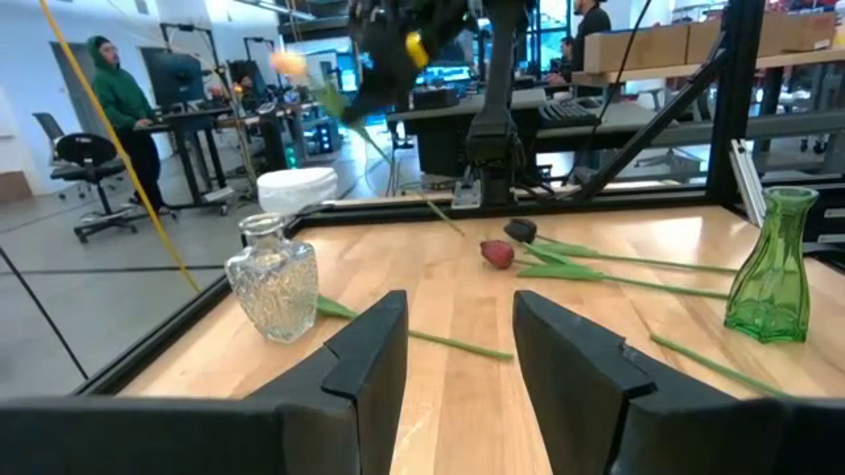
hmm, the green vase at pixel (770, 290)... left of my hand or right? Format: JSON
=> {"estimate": "right"}
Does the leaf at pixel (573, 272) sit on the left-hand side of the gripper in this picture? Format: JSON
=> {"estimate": false}
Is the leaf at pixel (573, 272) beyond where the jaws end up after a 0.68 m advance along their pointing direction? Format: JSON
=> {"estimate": false}
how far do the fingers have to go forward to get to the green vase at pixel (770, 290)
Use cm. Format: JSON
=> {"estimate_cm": 23.5}
